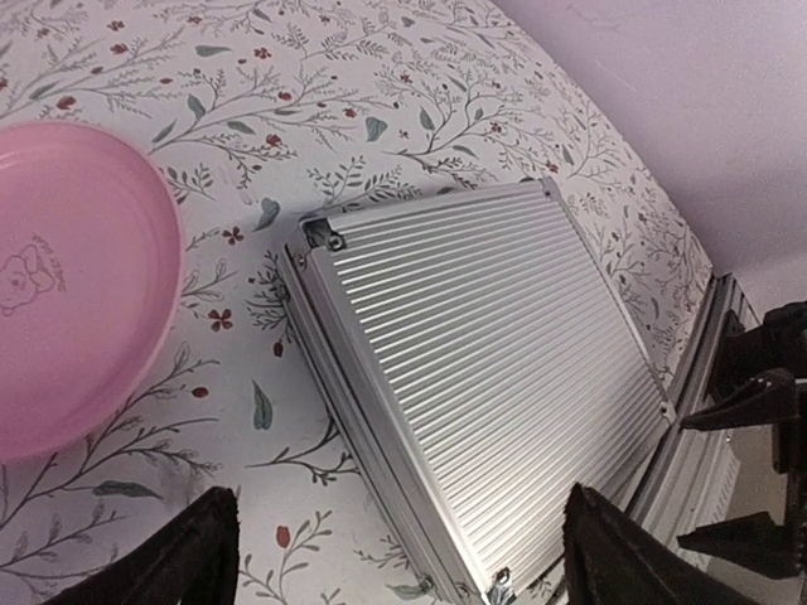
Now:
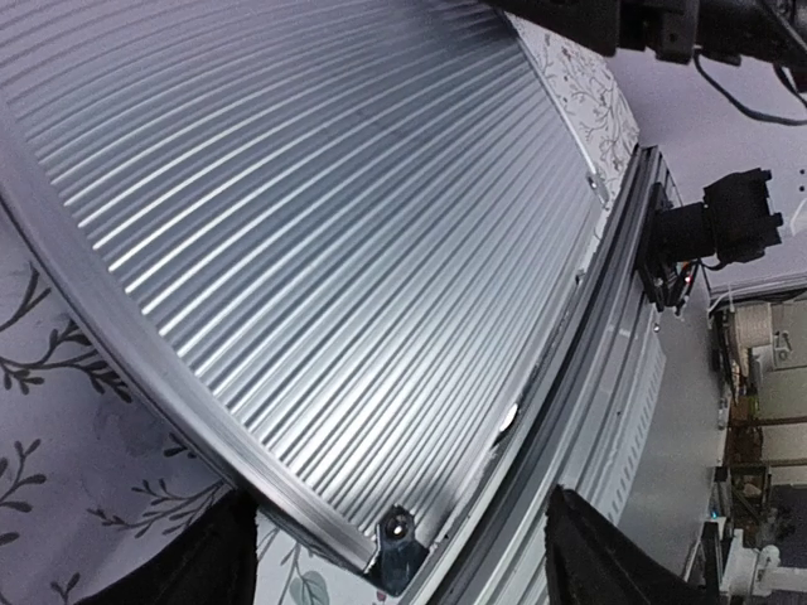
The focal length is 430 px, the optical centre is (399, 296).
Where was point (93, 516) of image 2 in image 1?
[356, 554]
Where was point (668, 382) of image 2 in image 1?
[744, 484]
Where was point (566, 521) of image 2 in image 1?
on the gripper
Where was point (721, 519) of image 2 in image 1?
out of view
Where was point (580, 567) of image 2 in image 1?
on the gripper
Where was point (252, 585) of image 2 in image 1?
on the gripper
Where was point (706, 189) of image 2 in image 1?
[764, 315]
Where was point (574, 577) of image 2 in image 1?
on the gripper
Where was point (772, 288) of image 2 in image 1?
out of view
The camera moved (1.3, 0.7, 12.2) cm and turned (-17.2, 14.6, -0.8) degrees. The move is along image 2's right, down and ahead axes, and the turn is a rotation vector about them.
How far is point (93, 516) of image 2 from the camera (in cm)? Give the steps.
Match in image 1: (356, 554)
Lens distortion: too large to triangulate
Depth ≈ 9.4 cm
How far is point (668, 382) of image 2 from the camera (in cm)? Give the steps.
Match in image 1: (744, 484)
Lens distortion: too large to triangulate
Depth ≈ 39.8 cm
